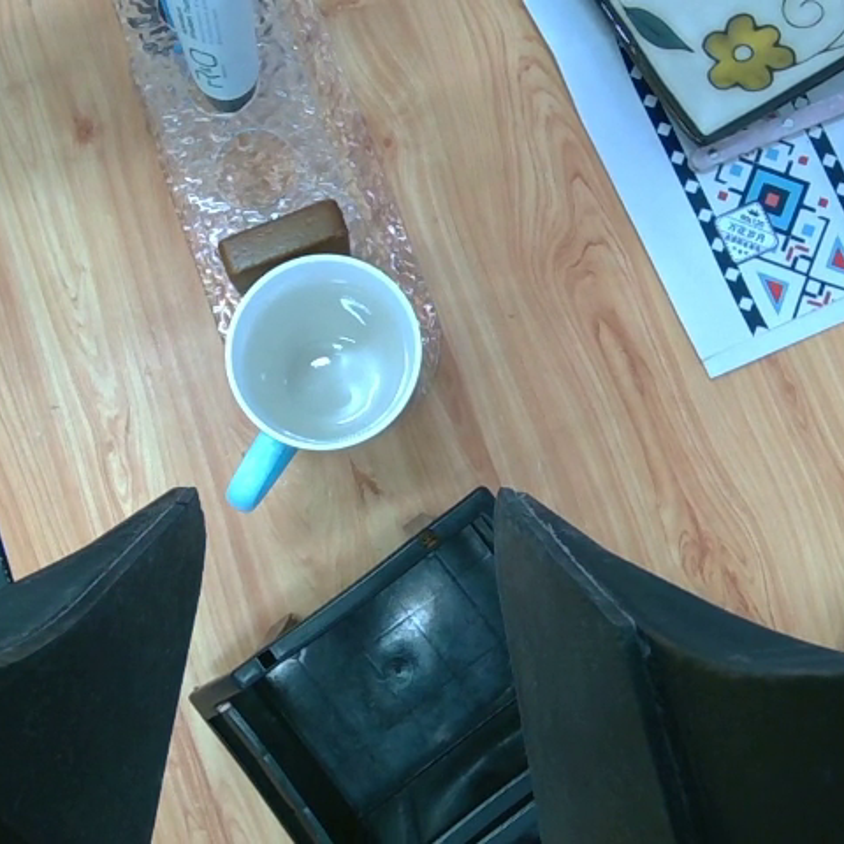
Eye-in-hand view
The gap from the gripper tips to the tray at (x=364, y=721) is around 29.2 cm.
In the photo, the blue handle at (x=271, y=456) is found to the left of the gripper.
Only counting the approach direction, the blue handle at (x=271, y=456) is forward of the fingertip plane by 11.0 cm.
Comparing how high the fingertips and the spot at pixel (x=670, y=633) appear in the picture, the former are higher.
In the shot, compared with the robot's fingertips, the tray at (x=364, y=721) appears lower.
